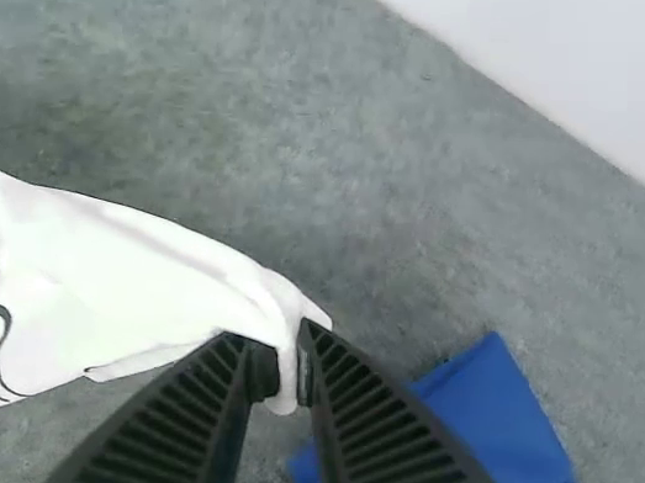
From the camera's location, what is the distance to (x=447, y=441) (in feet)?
0.295

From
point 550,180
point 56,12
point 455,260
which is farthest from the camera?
point 550,180

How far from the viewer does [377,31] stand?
0.447m

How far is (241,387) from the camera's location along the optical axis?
0.109 m

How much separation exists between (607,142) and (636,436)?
25.3 centimetres

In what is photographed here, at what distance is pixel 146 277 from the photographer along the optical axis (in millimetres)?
139

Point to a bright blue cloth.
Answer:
(461, 431)

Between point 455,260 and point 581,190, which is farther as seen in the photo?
point 581,190

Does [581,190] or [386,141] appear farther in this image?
[581,190]

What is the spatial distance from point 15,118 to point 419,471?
331 millimetres

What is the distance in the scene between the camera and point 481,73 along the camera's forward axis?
1.574 feet

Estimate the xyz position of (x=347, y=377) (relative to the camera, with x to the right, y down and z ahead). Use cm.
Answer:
(0.5, 2.7, 11.0)

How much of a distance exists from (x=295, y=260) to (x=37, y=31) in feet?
0.707

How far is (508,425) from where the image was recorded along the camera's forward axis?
34.4 cm

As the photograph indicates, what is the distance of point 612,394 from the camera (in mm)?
455

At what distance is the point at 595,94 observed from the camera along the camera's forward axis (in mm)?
463

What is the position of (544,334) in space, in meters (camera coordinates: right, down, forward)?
(0.177, 0.074, 0.443)

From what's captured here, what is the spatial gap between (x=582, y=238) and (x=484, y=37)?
191 mm
